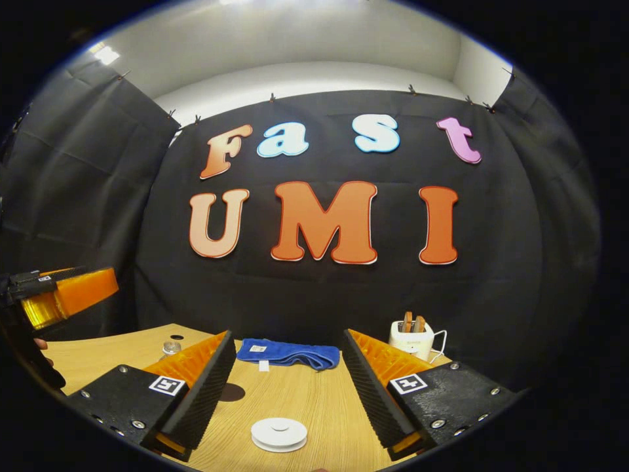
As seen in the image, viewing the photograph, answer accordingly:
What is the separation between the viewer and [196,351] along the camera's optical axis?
0.098 metres

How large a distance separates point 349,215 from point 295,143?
17.50 inches

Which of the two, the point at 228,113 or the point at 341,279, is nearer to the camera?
the point at 341,279

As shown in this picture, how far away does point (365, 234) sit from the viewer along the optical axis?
67.8 cm

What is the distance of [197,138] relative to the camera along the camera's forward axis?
996 mm

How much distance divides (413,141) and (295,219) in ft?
2.002

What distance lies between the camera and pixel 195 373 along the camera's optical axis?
76mm

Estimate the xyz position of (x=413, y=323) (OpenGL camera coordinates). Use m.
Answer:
(0.312, -0.296, -0.538)

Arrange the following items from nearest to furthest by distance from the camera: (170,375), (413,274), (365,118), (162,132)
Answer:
(170,375)
(413,274)
(365,118)
(162,132)

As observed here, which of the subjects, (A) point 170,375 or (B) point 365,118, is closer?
(A) point 170,375

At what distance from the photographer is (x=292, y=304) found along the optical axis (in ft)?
2.260

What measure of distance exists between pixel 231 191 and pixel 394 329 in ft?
2.749

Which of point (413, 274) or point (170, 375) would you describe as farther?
point (413, 274)

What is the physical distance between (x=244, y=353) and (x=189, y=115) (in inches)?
72.43

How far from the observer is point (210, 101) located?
1175 mm

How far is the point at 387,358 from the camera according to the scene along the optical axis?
0.100m

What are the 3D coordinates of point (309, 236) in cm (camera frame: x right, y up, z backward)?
(-1.6, -0.1, -71.3)

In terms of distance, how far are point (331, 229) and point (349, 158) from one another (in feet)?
1.066

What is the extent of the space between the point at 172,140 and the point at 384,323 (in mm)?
1716

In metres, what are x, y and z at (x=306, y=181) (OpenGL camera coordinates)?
(-0.025, 0.231, -0.763)

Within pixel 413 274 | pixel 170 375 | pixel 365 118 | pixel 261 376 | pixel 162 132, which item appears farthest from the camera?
pixel 162 132

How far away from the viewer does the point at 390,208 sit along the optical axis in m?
0.674

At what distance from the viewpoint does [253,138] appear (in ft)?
2.937
